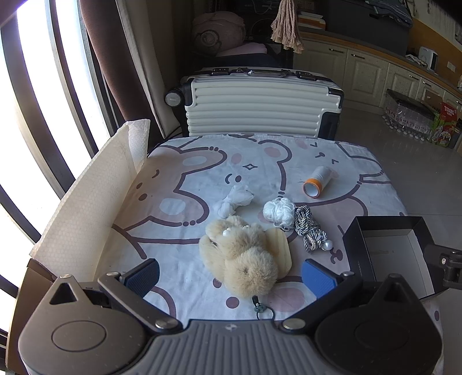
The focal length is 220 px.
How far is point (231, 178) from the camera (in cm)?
51.9
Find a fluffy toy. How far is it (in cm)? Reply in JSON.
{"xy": [234, 254], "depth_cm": 30.7}
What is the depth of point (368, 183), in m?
0.496
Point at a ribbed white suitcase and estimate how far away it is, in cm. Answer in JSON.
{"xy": [270, 100], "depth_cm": 55.7}
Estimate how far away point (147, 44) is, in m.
0.399
